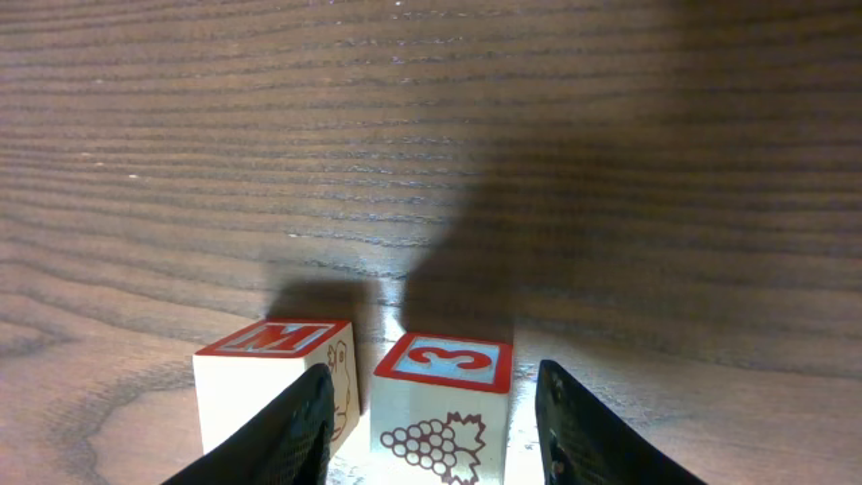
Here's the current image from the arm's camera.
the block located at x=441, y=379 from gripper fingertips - 0.6 cm
